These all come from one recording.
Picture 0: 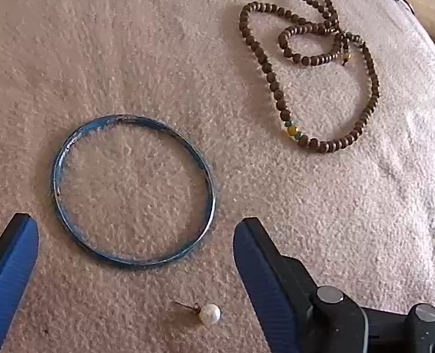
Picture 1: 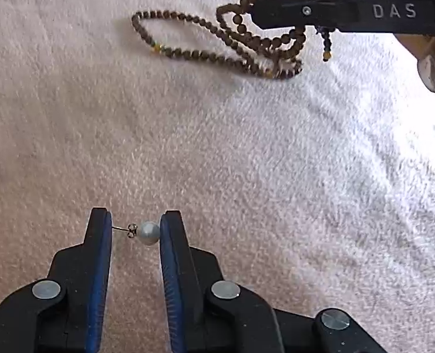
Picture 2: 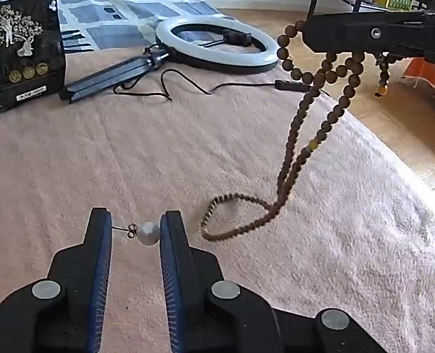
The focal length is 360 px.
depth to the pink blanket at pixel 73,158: 15.4in
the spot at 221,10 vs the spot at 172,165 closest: the spot at 172,165
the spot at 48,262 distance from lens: 11.4in
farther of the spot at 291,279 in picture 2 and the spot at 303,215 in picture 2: the spot at 303,215 in picture 2
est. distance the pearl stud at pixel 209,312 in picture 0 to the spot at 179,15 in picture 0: 6.6in
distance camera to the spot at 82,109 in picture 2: 18.1in
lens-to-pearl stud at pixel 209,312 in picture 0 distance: 5.4in
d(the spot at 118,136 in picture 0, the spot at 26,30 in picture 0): 3.1in
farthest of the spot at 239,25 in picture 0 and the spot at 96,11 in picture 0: the spot at 239,25 in picture 0
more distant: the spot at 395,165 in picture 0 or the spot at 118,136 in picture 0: the spot at 395,165 in picture 0
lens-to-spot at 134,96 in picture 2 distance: 20.0in
